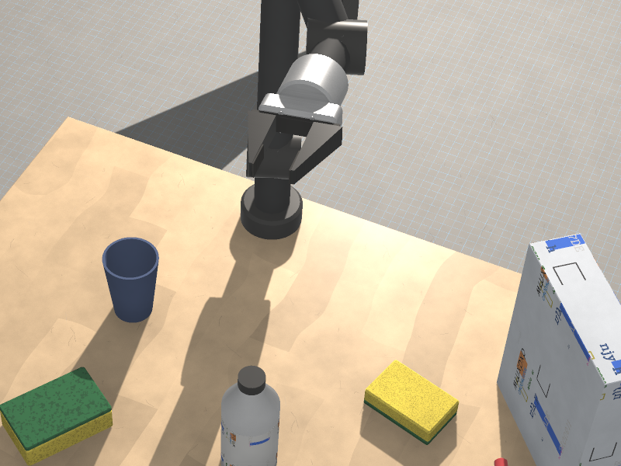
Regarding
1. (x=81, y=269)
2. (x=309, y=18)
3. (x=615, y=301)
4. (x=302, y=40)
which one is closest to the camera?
(x=615, y=301)

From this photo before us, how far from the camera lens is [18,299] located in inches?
74.01

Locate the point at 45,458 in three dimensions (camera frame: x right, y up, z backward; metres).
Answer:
(-0.301, -0.256, -1.723)

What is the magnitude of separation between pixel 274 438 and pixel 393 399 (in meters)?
0.17

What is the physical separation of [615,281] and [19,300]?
56.18 inches

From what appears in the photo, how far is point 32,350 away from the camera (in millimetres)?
1828

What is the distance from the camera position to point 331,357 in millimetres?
1843

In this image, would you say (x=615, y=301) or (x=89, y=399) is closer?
(x=615, y=301)

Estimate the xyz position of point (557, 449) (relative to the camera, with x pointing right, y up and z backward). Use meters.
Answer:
(0.273, -0.239, -1.677)

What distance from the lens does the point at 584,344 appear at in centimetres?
155.3

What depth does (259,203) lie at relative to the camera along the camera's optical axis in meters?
1.95

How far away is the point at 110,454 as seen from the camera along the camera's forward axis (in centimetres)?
173.3

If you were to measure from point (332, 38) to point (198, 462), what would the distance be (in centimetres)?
50.4

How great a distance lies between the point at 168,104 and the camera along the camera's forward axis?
10.556 ft

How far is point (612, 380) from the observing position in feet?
5.00

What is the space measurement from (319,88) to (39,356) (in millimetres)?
504

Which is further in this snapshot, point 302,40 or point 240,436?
point 302,40
